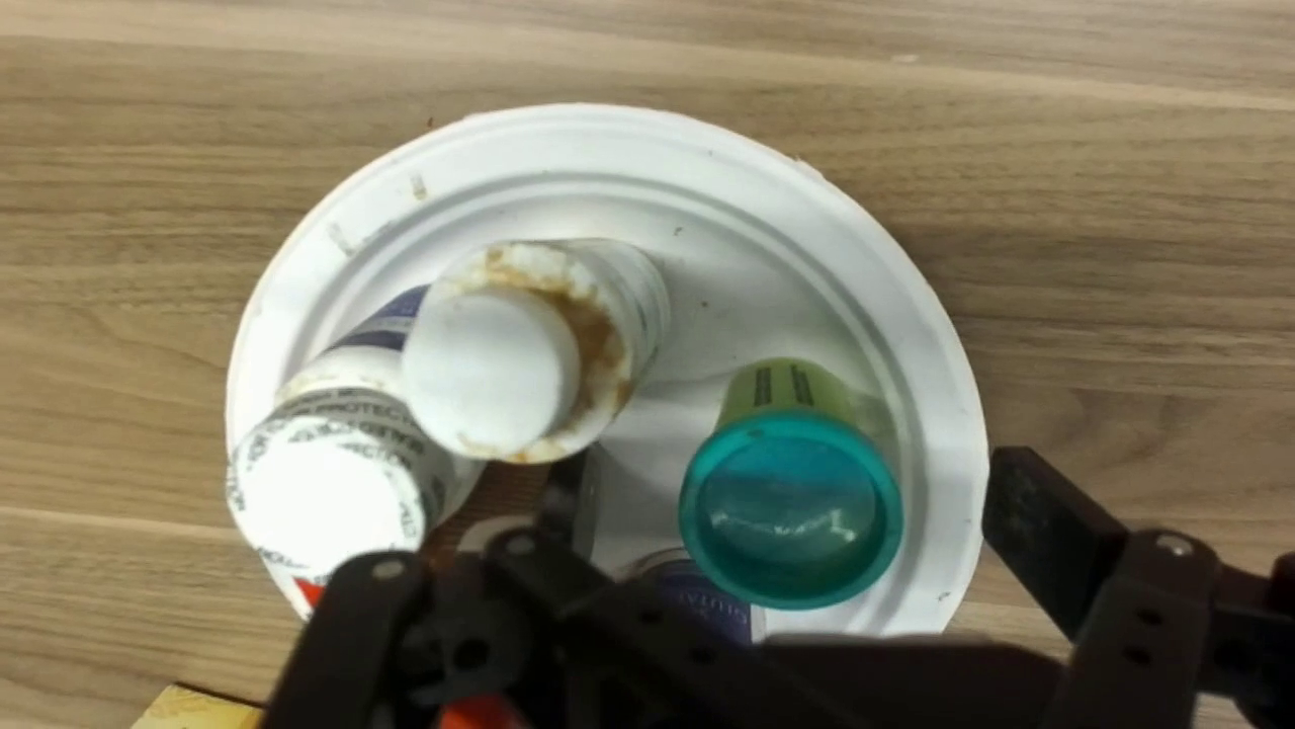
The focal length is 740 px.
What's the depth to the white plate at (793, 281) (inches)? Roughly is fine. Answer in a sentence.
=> The estimated depth of the white plate at (793, 281) from the camera is 8 inches.
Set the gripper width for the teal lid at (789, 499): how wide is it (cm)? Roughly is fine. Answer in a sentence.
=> The true width of the teal lid at (789, 499) is 5 centimetres.
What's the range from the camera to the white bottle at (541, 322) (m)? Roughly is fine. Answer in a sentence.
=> The white bottle at (541, 322) is at a depth of 0.12 metres.
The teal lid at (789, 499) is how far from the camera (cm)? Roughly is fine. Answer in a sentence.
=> The estimated depth of the teal lid at (789, 499) from the camera is 17 centimetres.
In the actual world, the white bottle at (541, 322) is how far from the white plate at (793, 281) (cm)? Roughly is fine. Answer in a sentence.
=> The straight-line distance between the white bottle at (541, 322) and the white plate at (793, 281) is 9 centimetres.
